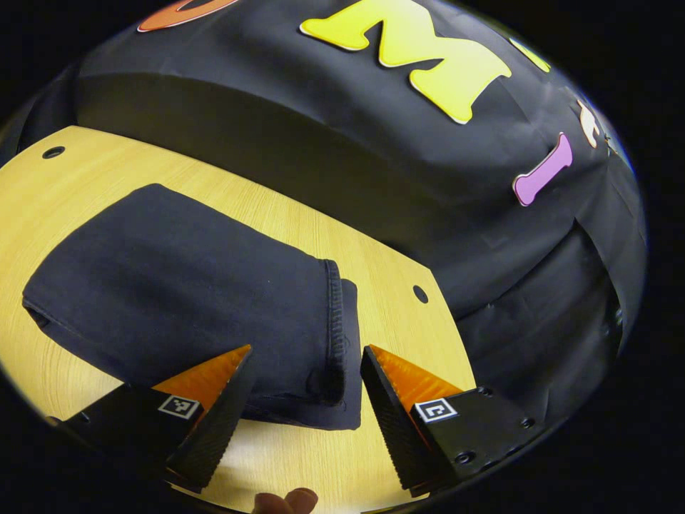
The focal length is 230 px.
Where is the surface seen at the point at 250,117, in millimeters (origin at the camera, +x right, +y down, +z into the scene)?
(-131, -242, 263)

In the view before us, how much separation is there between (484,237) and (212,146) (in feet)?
2.121

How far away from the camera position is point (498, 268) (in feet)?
2.108

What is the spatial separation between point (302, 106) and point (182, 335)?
35.6 centimetres

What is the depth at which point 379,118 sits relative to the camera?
0.938 feet

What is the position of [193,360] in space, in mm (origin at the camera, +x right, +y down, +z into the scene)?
(-100, 81, 116)

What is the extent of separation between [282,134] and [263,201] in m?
0.137

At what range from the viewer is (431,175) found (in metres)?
0.373

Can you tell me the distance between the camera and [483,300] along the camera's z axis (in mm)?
806

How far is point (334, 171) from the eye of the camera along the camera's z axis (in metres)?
0.354

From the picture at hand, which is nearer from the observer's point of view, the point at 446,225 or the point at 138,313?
the point at 138,313

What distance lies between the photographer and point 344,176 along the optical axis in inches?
14.34

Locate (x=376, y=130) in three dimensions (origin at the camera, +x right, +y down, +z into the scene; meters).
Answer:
(0.058, -0.221, 0.303)

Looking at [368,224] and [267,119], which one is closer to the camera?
[267,119]

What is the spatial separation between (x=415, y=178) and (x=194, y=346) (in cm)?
41.7

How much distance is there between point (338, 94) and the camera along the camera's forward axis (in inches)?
10.04

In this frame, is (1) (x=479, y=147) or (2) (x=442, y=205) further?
(2) (x=442, y=205)

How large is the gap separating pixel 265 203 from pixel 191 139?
0.618 ft

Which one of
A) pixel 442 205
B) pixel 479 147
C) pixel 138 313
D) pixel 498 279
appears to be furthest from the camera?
pixel 498 279

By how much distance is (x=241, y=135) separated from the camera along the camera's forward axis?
28.1 centimetres

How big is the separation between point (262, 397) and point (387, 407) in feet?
0.343

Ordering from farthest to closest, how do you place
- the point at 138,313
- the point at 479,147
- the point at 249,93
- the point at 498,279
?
the point at 498,279 > the point at 479,147 > the point at 249,93 > the point at 138,313

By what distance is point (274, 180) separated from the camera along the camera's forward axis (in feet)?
1.171
